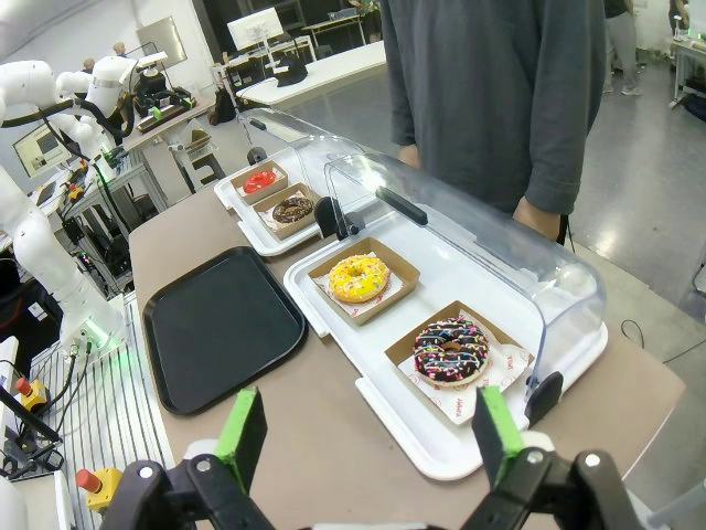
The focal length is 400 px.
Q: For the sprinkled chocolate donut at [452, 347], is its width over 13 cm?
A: no
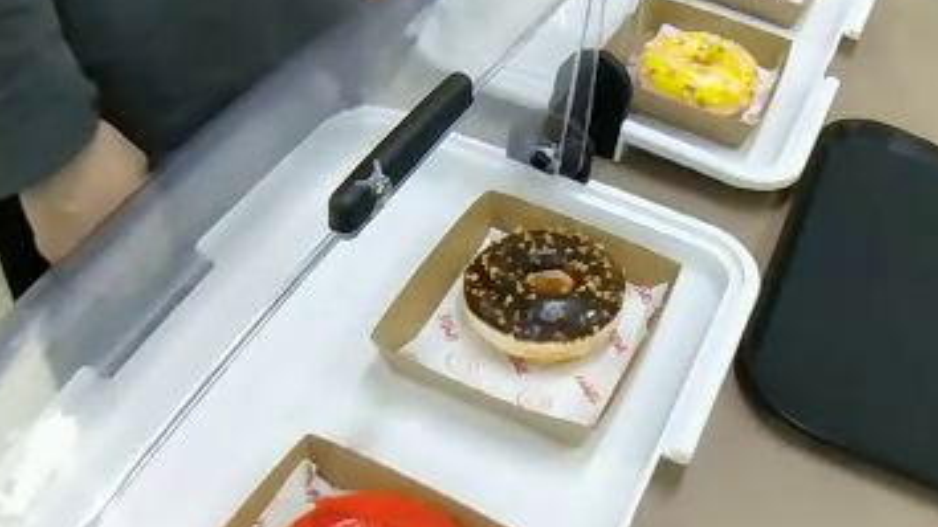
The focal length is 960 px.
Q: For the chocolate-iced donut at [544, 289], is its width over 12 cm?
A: no
